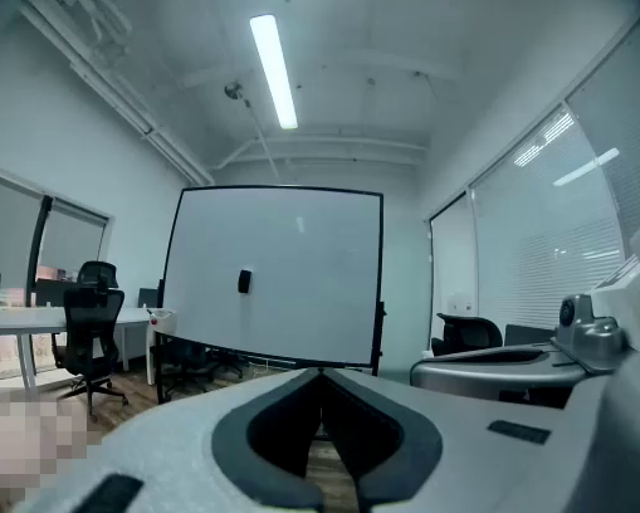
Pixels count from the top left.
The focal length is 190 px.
depth of the eraser seen at (244, 282) (metres) = 0.9
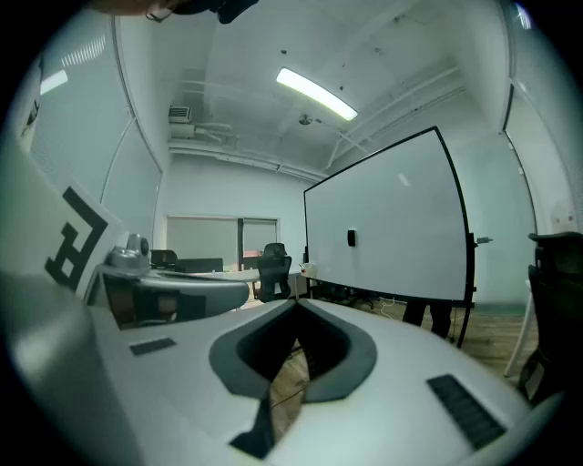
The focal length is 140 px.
depth of the surface at (309, 215) (metres) = 1.3
